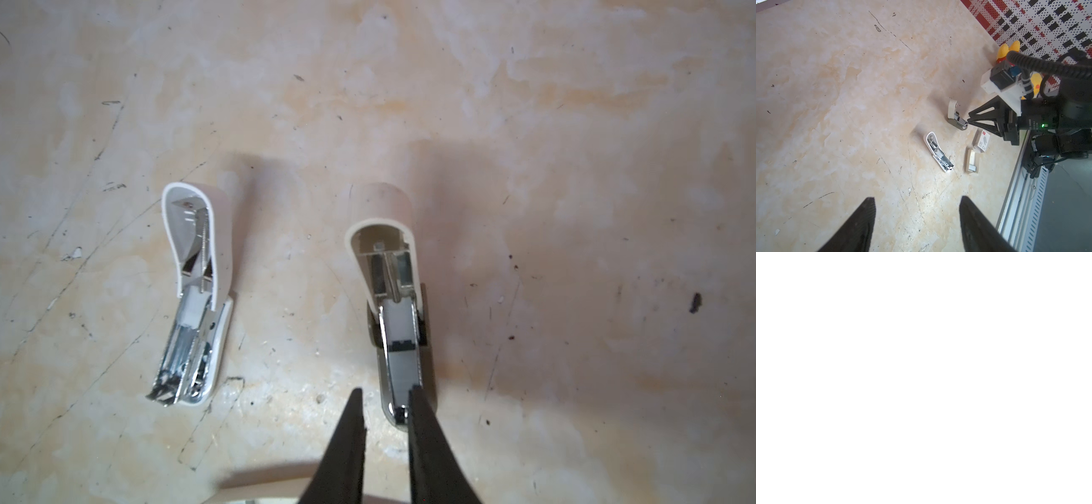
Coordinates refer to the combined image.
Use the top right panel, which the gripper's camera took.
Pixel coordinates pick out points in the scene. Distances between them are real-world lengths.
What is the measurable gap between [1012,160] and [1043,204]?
0.164 metres

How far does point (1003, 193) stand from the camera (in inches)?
16.53

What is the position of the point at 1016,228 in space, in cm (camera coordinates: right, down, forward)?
(25.2, 26.2, 40.6)

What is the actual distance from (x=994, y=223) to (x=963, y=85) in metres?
0.371

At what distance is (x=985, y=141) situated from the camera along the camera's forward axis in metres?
0.415

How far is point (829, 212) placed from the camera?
24.6 centimetres

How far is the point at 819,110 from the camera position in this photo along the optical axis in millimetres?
275

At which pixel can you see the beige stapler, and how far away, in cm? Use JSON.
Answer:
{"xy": [955, 119], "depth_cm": 38.3}

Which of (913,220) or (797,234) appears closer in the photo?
(797,234)

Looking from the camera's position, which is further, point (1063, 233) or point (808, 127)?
point (1063, 233)

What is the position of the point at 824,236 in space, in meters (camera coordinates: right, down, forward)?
(-0.170, 0.176, 0.236)

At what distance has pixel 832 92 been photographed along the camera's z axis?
29.1 cm

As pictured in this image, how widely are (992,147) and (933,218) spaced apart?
259 mm

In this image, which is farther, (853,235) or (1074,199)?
(1074,199)

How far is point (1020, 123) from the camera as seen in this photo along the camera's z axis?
0.282 m

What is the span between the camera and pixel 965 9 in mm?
551

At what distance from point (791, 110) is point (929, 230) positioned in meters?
0.358

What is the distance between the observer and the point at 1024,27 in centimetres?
56.2
